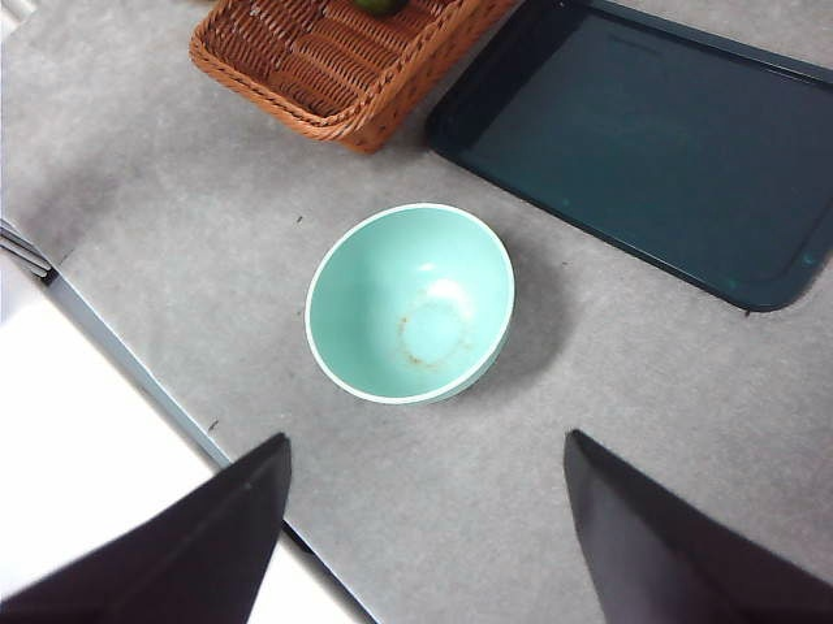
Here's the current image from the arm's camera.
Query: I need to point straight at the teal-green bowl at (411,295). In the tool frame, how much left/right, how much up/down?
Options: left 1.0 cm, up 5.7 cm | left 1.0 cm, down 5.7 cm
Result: left 1.0 cm, down 5.7 cm
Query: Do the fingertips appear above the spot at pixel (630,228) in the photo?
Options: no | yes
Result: no
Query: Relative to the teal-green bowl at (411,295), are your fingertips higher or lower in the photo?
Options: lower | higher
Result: lower
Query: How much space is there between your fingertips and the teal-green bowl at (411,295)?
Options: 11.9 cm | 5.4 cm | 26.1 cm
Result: 26.1 cm
